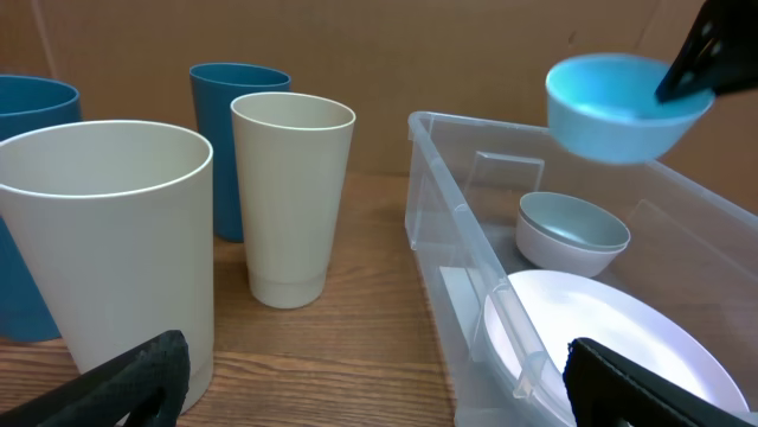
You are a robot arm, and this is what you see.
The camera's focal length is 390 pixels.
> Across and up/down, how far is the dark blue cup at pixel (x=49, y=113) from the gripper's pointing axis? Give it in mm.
185 to the left, then 29 up
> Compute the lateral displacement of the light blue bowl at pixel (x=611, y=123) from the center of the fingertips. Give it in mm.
176 to the right
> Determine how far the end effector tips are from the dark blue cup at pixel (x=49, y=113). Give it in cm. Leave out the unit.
23.7
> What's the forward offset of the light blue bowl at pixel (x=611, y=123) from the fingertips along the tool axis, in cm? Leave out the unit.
22.0
